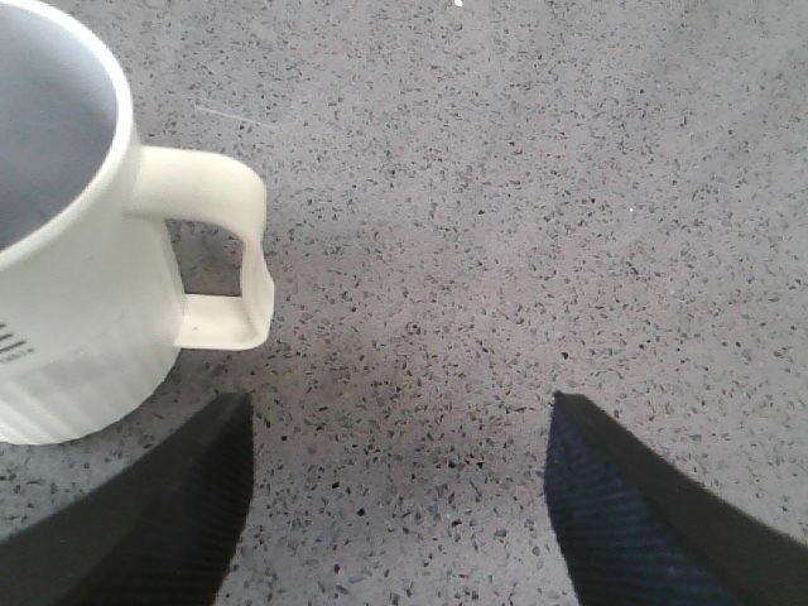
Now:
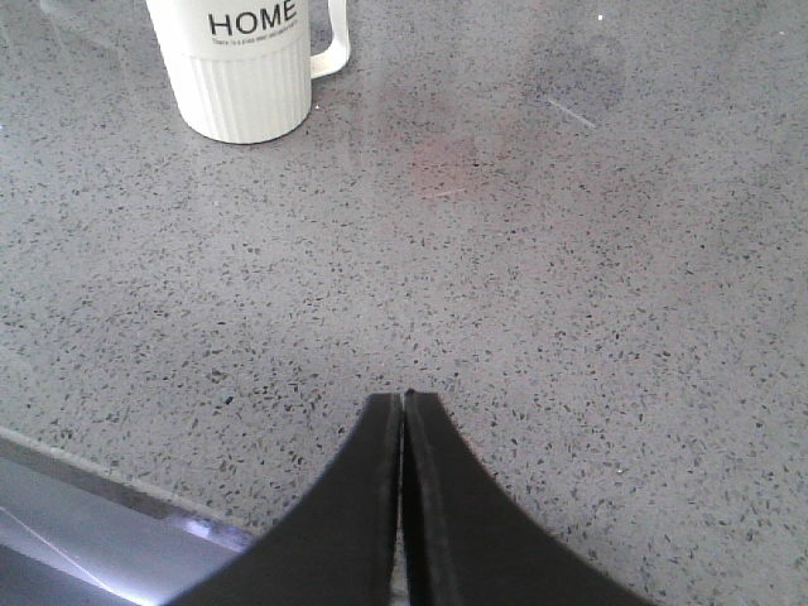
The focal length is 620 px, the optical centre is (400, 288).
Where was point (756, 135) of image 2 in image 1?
[433, 224]
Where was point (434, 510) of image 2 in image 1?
on the gripper
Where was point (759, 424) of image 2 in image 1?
out of view
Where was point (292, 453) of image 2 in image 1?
out of view
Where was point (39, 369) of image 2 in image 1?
out of view
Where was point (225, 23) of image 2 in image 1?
out of view
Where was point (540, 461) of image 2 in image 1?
out of view
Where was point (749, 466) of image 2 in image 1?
out of view
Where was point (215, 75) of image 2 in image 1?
out of view
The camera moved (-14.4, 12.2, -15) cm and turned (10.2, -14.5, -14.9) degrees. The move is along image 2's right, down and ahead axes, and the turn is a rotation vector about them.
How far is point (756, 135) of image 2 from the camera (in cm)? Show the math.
Same point in image 1: (433, 224)
Lens distortion: small
Corrected for the turn = (433, 224) rotated by (-10.2, 14.5, 14.9) degrees = (596, 366)
Shift in y = 366 - 135 = 231 px
Pixels from centre = 366 - 288 = 78 px
Depth = (focal length × move down - pixels from centre × move ahead) / shift = (620 × 12.2 - 78 × (-15)) / 231 = (7564 - (-1170)) / 231 = 8734 / 231 = 37.8 cm
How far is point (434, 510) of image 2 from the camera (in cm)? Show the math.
Same point in image 1: it moves with the camera, so can't triangulate
Estimated depth ≈ 7.5 cm
